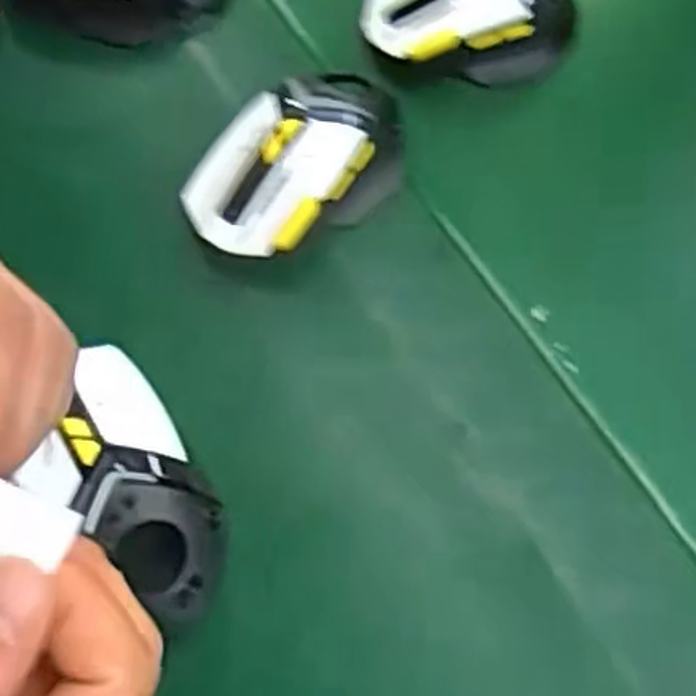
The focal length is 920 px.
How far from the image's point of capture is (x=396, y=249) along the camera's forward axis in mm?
424

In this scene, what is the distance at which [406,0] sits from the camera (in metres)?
0.469

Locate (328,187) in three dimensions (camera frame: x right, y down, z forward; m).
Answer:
(-0.009, -0.072, 0.404)

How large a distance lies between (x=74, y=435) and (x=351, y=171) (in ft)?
0.530

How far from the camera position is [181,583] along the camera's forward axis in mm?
356

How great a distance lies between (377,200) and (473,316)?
0.074m

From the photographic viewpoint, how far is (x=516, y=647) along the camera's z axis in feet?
1.203

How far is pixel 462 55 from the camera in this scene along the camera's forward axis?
456 mm

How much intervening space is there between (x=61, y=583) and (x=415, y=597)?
0.159 metres

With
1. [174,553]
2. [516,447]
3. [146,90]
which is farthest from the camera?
[146,90]

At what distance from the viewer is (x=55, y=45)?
47.8 centimetres

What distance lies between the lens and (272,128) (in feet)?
1.354

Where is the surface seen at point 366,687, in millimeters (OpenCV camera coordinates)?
(8, 125, 361)

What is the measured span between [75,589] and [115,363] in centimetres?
14.6

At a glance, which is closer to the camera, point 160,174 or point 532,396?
point 532,396

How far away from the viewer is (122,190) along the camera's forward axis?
49.0 cm

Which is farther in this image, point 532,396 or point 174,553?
point 532,396

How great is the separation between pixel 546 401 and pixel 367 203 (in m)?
0.123

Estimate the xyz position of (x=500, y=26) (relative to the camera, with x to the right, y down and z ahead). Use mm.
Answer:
(78, -166, 452)

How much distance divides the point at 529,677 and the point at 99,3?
1.234 feet

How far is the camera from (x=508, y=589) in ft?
1.234

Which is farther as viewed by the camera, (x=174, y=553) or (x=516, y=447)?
(x=516, y=447)

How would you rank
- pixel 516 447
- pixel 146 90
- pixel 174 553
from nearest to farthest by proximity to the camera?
pixel 174 553, pixel 516 447, pixel 146 90
